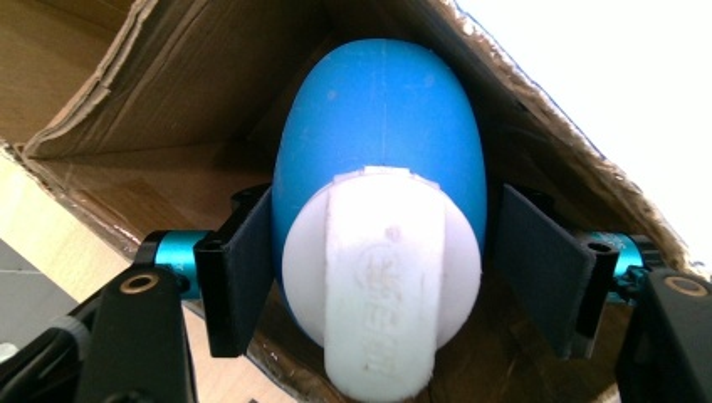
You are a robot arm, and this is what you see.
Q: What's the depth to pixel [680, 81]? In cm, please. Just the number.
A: 22.6
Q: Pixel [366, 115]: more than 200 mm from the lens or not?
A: No.
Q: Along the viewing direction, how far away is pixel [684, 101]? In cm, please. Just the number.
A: 22.8
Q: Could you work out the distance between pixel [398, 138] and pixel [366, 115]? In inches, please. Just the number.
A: 0.4
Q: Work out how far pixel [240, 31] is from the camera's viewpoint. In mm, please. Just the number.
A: 133
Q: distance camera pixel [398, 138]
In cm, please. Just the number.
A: 7.7
